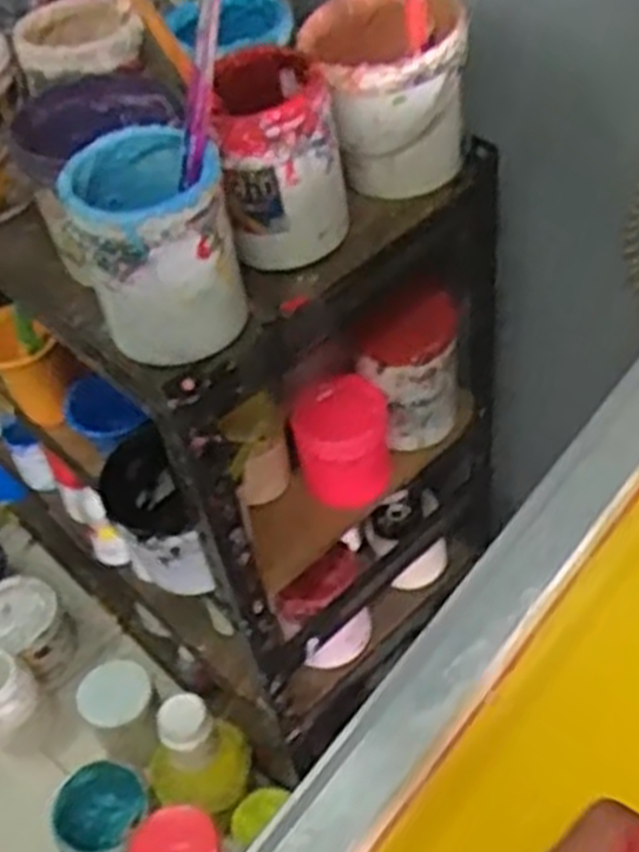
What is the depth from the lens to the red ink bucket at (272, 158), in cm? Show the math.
Opposite edges: (260, 45), (299, 269)
Real size parallel to the image plane: about 16.7 cm
Apparent size = sqrt((299 - 260)^2 + (269 - 45)^2) = 227 px
Focal length: about 1030 px
Depth = focal length * real size / apparent size = 1030 * 16.7 / 227 = 75.8 cm
